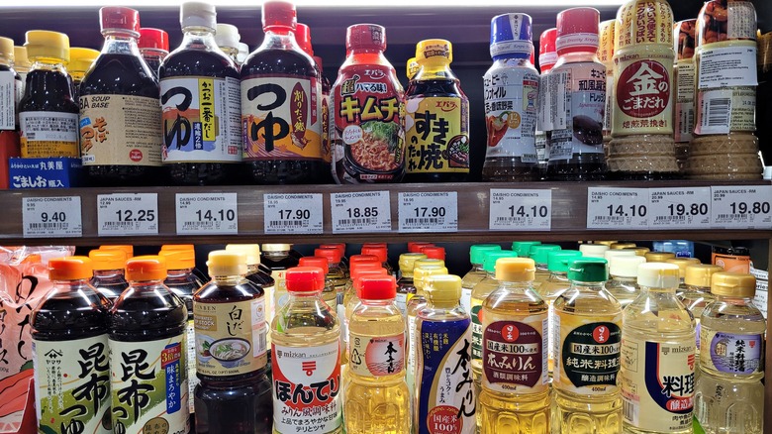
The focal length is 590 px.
In the real world, the longest dimension of the large bottle seen at (121,109) is about 19.7cm.
From the image, the width of the dark liquid in bottle seen at (207,70) is estimated at 9.8cm.
The distance from the small bottle seen at (577,99) to the dark liquid in bottle seen at (207,70) is 41.9cm.
Measured along its longest side, the plastic bottle seen at (433,113) is about 16.6cm.
The true width of the bottle label seen at (368,125) is 7.6cm.
Physically, the bottle label seen at (368,125) is about 13.0cm in length.
The camera's distance to the small bottle seen at (577,99) comes out to 68.0cm.
